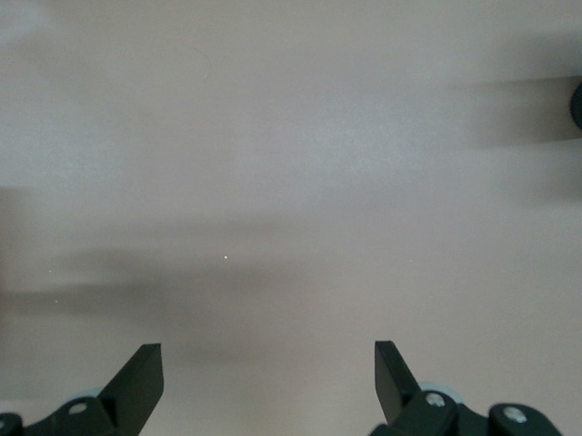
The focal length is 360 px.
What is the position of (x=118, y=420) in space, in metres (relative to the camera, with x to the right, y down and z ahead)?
(-0.043, 0.051, 0.090)

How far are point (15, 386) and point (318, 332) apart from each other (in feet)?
1.825

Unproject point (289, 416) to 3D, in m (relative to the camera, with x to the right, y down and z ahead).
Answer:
(-0.003, 0.351, 0.633)

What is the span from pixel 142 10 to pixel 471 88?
537 mm

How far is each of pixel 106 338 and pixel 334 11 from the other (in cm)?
66.9

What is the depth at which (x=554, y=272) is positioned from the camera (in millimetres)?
585

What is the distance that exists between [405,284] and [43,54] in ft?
2.317

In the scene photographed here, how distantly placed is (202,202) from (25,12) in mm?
416

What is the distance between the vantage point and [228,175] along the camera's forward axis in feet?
1.950

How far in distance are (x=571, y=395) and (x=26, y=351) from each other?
0.950m

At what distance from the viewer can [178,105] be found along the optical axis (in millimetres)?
586

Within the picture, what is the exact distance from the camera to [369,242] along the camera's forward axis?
1.953 ft

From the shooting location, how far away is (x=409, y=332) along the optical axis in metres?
0.608

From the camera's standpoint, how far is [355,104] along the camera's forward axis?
573 mm

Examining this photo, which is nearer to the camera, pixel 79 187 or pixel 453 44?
pixel 453 44

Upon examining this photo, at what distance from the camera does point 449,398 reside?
0.351ft

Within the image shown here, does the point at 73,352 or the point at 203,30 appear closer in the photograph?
the point at 203,30

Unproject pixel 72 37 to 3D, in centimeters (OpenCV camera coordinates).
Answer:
(-35.5, -29.3, 58.3)

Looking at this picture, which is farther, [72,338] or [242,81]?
[72,338]

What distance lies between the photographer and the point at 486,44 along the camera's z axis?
555 mm

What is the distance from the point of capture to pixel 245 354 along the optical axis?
0.625 metres
